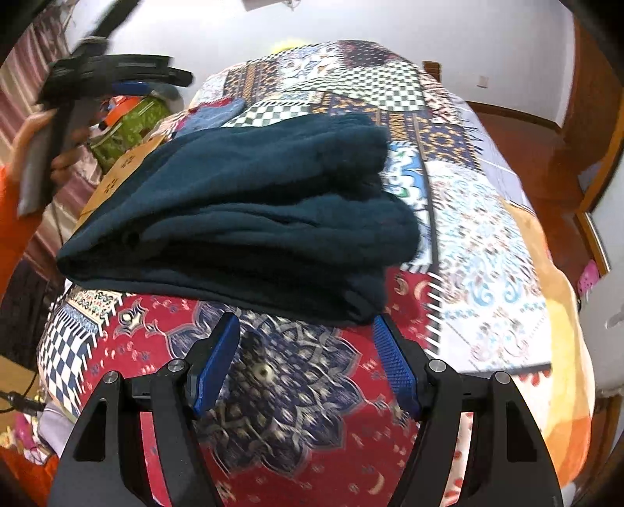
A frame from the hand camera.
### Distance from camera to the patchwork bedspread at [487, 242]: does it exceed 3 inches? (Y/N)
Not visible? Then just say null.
Y

